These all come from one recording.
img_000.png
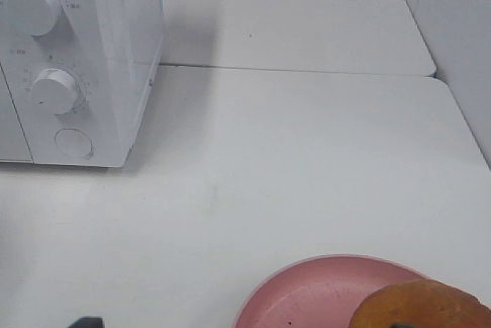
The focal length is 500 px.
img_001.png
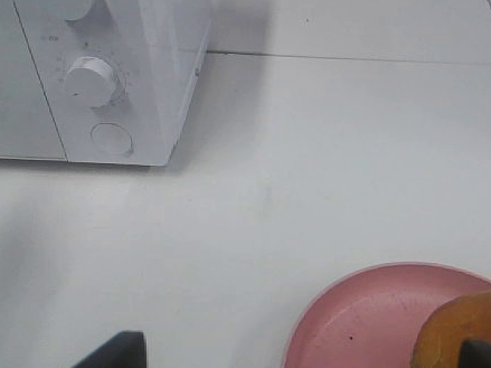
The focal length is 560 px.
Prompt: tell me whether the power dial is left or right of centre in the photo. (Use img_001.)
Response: left

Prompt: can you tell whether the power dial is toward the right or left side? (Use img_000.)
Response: left

